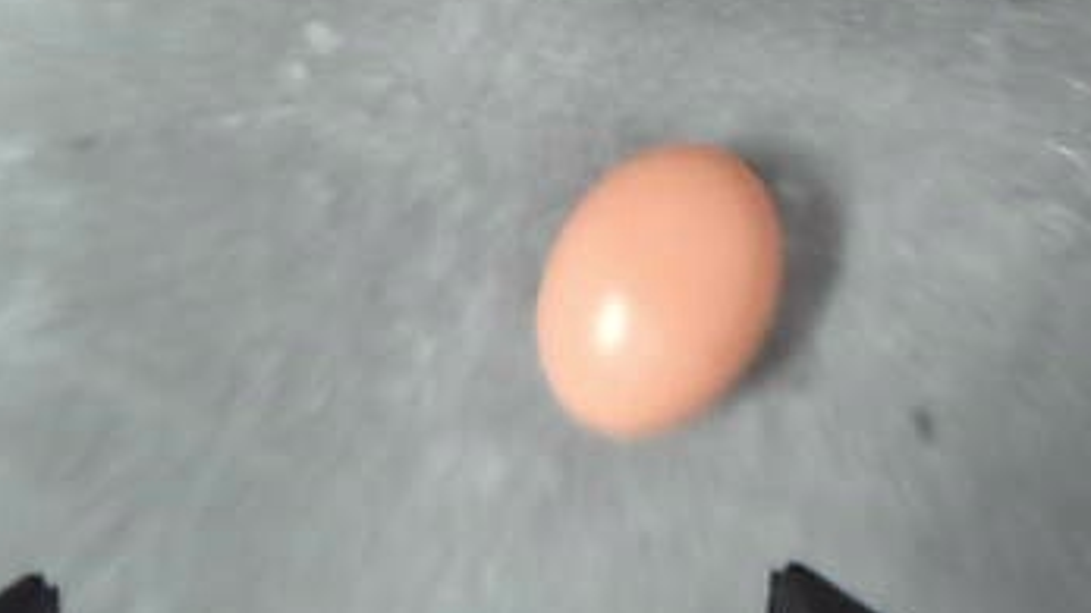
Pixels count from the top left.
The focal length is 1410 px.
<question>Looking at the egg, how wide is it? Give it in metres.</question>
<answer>Around 0.045 m</answer>
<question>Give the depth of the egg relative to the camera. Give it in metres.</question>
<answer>Around 0.264 m</answer>
